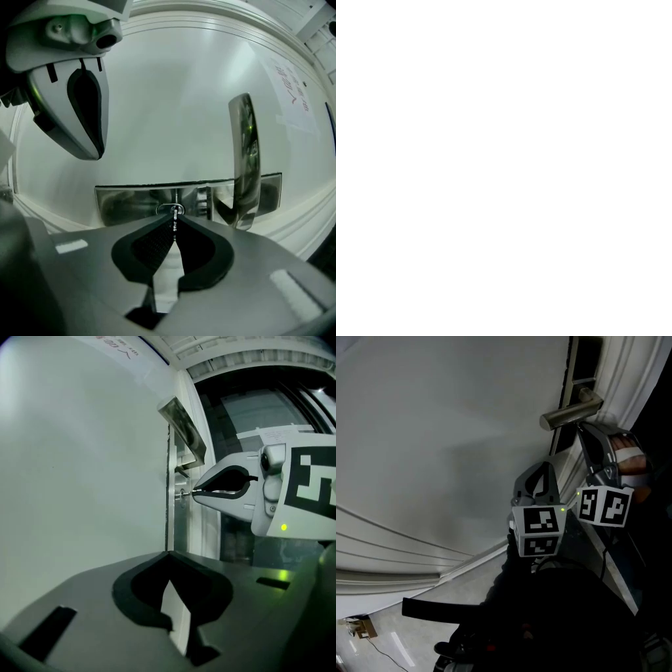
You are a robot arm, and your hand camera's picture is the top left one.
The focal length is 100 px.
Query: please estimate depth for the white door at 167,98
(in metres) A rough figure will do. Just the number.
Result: 0.14
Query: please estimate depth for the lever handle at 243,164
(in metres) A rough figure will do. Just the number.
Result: 0.07
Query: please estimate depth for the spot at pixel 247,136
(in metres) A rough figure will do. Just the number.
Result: 0.06
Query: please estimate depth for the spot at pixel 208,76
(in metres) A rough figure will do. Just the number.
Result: 0.13
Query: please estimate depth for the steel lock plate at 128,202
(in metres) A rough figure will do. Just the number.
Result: 0.13
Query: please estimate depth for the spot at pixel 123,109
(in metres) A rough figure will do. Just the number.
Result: 0.15
